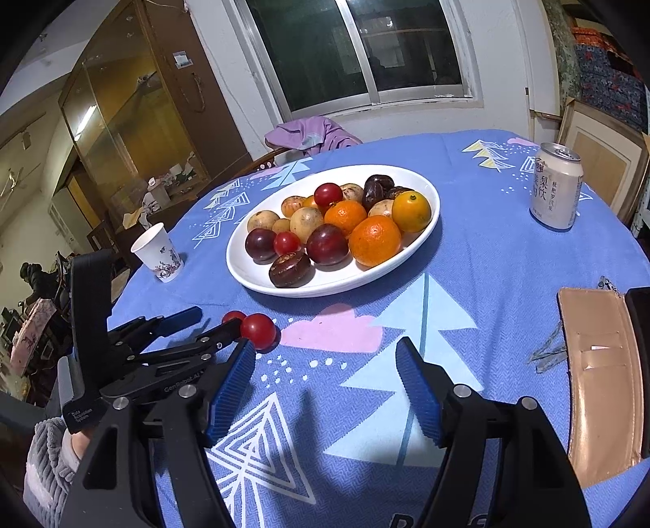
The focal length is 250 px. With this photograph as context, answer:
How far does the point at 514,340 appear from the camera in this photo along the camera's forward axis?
0.14m

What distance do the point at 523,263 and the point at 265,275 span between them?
10.56 inches

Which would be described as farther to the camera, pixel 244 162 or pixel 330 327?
pixel 244 162

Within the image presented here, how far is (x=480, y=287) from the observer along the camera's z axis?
0.612 feet

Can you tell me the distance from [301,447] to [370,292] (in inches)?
5.55

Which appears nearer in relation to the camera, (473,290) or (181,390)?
(181,390)

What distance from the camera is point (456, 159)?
35.8 centimetres

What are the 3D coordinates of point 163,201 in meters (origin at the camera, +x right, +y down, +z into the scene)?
(-0.894, -0.415, 1.118)

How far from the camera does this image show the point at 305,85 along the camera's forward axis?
113.7 cm

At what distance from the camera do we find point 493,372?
0.14m

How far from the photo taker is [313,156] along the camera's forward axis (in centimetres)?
53.2

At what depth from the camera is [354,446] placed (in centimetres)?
13.3

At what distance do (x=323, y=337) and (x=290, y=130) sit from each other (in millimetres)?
1098

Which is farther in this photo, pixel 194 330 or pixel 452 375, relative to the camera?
pixel 194 330

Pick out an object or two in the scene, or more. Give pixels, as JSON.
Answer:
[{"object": "drink can", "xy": [557, 187]}, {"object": "tan case", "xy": [601, 374]}]

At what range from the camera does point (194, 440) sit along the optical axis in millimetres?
53

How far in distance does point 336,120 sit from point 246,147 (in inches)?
22.53

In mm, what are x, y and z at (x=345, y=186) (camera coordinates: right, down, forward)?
(23, -113, 298)
